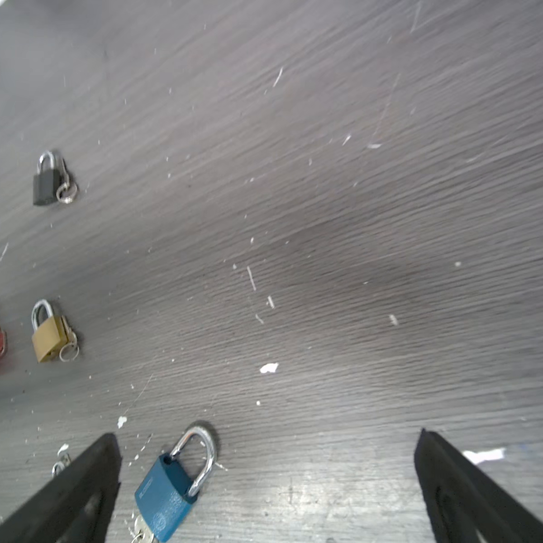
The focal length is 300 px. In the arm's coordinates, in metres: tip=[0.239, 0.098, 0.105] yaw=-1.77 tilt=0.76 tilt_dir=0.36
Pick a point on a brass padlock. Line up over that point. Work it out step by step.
Brass padlock: pixel (50, 336)
Where the gripper would land: (341, 390)
Error right in the image ≈ -0.257 m
Error up in the image ≈ 0.028 m
Image right, in the arm's axes = (cos(yaw), sin(yaw)) = (cos(-1.77), sin(-1.77)) = (-0.198, -0.980)
Image up, in the arm's axes = (-sin(yaw), cos(yaw)) = (0.980, -0.198)
Move = error right × image right + error up × image up = -0.257 × (-0.198, -0.980) + 0.028 × (0.980, -0.198) = (0.078, 0.246) m
Target = tip + move = (0.239, 0.098) + (0.078, 0.246) = (0.317, 0.344) m
Distance to move = √(0.078² + 0.246²) = 0.258 m
Lined up before the move (within 0.02 m)? 0.258 ≥ 0.02, so no
